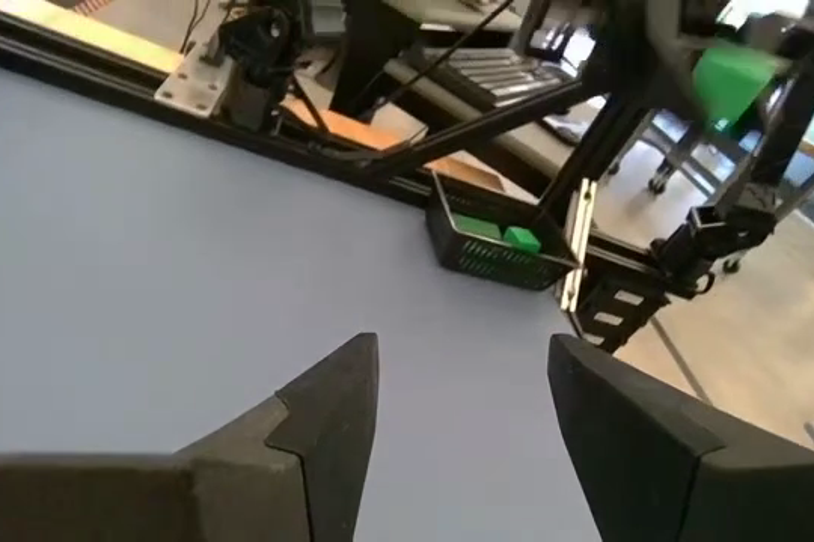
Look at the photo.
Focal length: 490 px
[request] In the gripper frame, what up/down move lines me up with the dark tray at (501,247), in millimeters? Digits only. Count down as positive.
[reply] 80
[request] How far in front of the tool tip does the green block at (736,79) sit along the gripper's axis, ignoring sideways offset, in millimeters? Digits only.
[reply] 178
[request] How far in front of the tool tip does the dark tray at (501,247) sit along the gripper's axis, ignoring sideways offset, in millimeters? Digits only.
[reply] 357
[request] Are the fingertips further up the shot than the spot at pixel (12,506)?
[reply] yes
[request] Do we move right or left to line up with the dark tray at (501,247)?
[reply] right
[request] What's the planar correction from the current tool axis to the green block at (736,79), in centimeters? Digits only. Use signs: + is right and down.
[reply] (15.7, -6.6)
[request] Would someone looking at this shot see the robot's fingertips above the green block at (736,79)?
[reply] no
